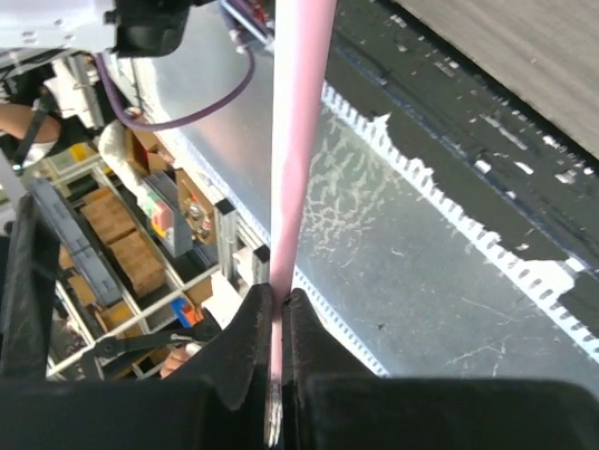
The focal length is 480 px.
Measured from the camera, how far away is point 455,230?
42.5 centimetres

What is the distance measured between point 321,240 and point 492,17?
1.261 feet

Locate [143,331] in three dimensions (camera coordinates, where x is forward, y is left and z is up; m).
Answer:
(3.738, 1.226, -0.832)

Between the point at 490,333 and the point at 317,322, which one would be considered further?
the point at 490,333

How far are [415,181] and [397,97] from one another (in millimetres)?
79

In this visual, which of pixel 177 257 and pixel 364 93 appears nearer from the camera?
pixel 364 93

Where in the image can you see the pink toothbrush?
(301, 123)

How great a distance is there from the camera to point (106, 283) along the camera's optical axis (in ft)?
11.835

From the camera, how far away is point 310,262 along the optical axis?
708 millimetres

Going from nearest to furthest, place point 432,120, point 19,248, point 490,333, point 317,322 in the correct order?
1. point 317,322
2. point 19,248
3. point 432,120
4. point 490,333

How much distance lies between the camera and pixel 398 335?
0.607 m

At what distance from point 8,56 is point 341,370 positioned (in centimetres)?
76.8

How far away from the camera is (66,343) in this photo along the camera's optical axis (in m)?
3.576

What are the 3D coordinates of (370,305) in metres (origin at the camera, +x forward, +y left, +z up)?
(0.626, -0.092, -0.104)

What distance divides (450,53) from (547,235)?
0.482ft

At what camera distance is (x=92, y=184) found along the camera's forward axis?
13.402 feet

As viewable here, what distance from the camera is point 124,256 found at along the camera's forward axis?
3.843m

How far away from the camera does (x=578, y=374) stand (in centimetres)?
39.7
